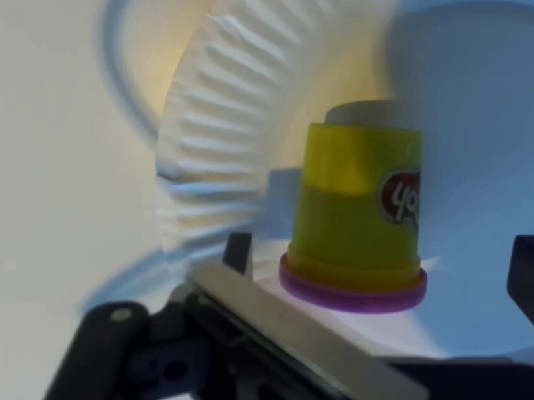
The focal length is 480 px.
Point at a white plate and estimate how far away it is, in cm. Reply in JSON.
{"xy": [225, 95], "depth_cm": 16.8}
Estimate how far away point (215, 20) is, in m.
0.159
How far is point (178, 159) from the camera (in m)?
0.173
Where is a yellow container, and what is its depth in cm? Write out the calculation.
Location: (360, 207)
Endpoints: (349, 311), (367, 125)
Span in pixels = √((367 − 349)² + (311 − 125)²) = 187 px
True span ≈ 5.4 cm
Depth = focal length × true span ÷ span in pixels = 480 × 5.4 ÷ 187 = 13.9 cm
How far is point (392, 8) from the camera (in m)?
0.161
